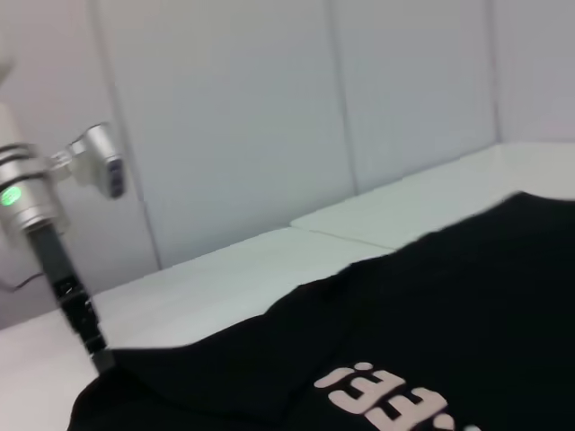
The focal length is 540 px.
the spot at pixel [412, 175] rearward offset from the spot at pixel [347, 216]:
20.3 centimeters
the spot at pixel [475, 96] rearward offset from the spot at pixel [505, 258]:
55.7 centimeters
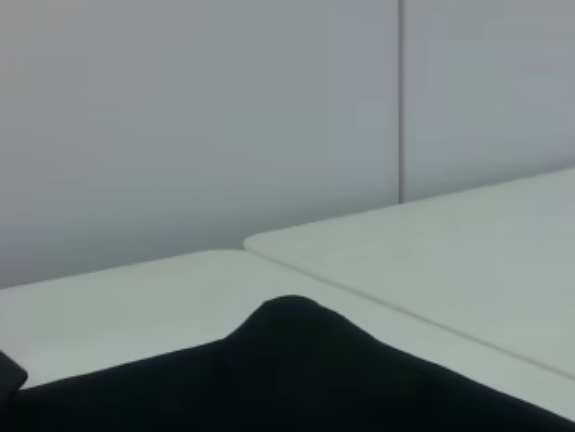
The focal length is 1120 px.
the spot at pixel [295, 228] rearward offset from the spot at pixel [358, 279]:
14.3 centimeters
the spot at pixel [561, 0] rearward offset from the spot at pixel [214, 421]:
49.4 centimeters
